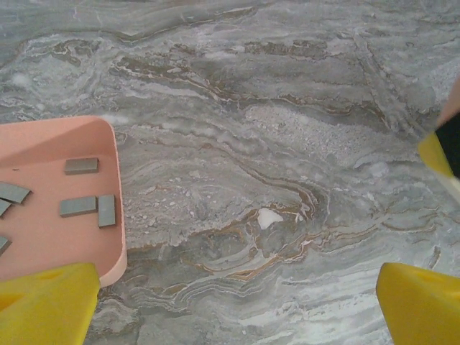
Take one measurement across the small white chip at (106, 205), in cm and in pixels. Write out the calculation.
Physical size ≈ 2.5 cm
Edge pixels: (106, 195), (107, 225)
Size in pixels = sqrt((107 - 106)^2 + (225 - 195)^2) = 30 px
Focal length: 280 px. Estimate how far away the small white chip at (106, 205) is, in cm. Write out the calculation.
Distance from the camera = focal length * physical size / size in pixels = 280 * 2.5 / 30 = 23.3 cm
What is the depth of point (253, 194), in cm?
25.3
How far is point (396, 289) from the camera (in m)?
0.082
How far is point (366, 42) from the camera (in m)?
0.410
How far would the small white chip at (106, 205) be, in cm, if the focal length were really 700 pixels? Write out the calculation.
Distance from the camera = focal length * physical size / size in pixels = 700 * 2.5 / 30 = 58.3 cm
